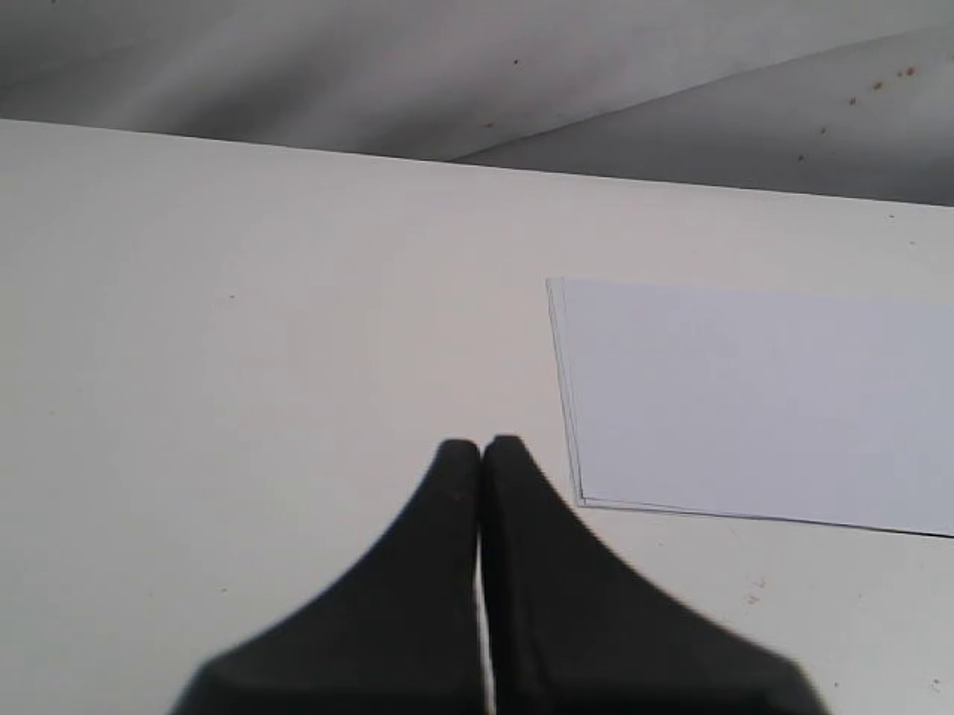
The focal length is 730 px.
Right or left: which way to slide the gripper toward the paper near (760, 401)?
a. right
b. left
a. right

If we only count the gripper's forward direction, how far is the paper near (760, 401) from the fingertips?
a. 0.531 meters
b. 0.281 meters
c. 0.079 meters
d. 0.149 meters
b. 0.281 meters

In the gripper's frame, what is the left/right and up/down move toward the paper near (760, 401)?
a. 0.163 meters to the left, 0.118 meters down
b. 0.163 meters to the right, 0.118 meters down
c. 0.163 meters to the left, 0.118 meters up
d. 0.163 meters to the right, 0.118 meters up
b. 0.163 meters to the right, 0.118 meters down

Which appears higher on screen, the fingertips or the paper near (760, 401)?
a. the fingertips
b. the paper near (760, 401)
b. the paper near (760, 401)

